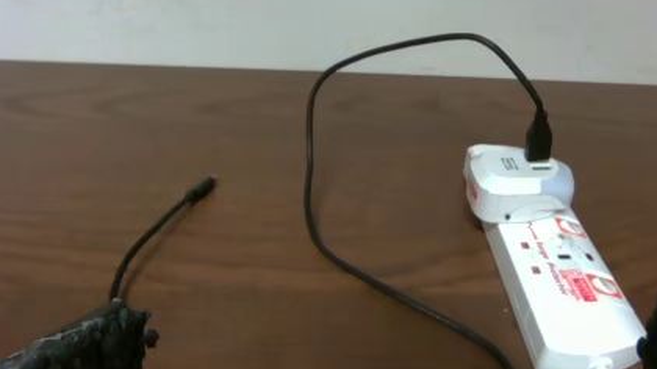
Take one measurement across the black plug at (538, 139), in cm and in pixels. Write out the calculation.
Physical size ≈ 3.5 cm
Opposite edges: (538, 110), (538, 160)
Size in the image = 160 - 110 = 50 px
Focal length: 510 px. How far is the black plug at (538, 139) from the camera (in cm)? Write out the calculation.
Depth = focal length × physical size / size in the image = 510 × 3.5 / 50 = 35.7 cm
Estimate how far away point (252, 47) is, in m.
0.585
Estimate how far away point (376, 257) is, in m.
0.345
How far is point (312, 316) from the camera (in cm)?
29.8
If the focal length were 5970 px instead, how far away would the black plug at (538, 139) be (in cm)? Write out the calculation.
Depth = focal length × physical size / size in the image = 5970 × 3.5 / 50 = 417.9 cm
